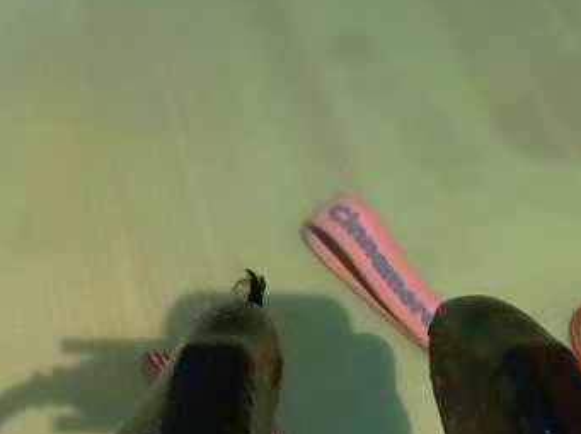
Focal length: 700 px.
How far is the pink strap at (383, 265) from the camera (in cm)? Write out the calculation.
Actual span: about 1.7 cm
Edges: (357, 292), (399, 250)
Apparent span = sqrt((399 - 357)^2 + (292 - 250)^2) = 59 px
Depth = focal length * actual span / apparent span = 700 * 1.7 / 59 = 20.2 cm
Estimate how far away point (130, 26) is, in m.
0.247
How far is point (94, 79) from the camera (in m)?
0.233
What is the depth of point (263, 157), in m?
0.223
